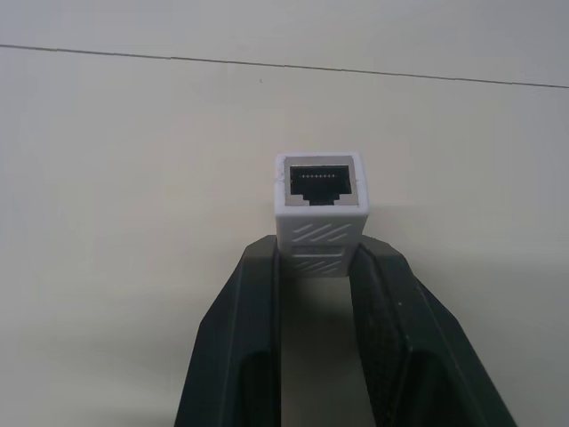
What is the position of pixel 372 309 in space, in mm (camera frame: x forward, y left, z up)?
(74, -18, -20)

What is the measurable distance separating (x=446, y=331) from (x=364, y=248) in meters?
0.027

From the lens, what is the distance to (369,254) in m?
0.080

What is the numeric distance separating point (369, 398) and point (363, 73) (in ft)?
0.450

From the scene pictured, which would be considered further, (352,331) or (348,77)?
(348,77)

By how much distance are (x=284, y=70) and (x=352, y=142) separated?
0.182ft

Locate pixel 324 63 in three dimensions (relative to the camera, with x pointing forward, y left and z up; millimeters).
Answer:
(167, -19, 72)

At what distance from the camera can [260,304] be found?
0.216 ft

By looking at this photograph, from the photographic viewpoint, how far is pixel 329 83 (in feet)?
0.522

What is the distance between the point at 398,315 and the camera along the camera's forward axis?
0.063m

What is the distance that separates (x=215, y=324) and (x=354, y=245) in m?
0.038

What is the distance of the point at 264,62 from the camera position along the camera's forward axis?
16.9cm

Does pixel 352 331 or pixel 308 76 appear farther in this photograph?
pixel 308 76

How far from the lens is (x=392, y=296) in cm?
6.6

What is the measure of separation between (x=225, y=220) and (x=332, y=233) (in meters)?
0.045

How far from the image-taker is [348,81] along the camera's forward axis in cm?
15.9

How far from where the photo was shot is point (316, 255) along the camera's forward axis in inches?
3.49

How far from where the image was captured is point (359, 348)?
85 millimetres

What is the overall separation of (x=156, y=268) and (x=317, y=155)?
0.060 m

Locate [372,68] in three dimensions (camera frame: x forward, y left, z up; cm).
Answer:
(16.4, -4.1, 6.9)
